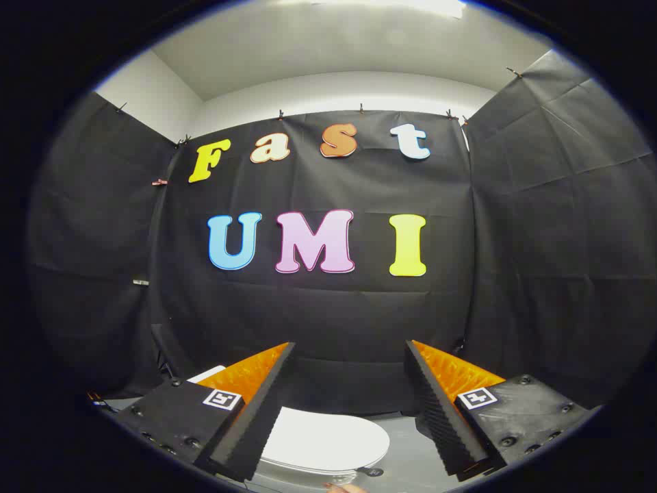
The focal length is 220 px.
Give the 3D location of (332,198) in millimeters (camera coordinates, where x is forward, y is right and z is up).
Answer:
(1036, 18, 257)

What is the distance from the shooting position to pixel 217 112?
143.9cm

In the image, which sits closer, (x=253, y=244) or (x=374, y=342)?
(x=374, y=342)

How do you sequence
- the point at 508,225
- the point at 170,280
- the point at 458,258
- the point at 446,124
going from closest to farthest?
1. the point at 508,225
2. the point at 458,258
3. the point at 446,124
4. the point at 170,280

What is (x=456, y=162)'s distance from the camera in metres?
0.950

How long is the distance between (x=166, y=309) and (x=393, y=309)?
53.93 inches

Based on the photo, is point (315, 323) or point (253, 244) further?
point (253, 244)

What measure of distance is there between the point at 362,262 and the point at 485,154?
852mm

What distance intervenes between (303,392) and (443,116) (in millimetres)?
1957

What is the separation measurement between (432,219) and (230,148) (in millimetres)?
1321

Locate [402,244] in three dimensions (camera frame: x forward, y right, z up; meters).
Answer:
(0.925, 0.317, 0.014)

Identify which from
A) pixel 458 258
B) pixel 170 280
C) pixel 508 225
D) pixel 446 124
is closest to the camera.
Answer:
pixel 508 225

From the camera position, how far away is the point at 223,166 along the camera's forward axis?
4.043 ft

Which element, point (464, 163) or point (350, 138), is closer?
point (464, 163)

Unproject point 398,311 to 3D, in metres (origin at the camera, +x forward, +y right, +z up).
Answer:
(0.874, 0.291, -0.313)

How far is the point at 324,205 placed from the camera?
1.037m

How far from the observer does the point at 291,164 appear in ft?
3.705

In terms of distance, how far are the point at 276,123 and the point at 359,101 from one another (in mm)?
566

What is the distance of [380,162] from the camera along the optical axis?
1.034 m

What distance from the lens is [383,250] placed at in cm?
93.4

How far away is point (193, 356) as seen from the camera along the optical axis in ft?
3.470

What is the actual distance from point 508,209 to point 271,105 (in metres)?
1.679

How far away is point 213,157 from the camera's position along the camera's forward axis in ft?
4.176
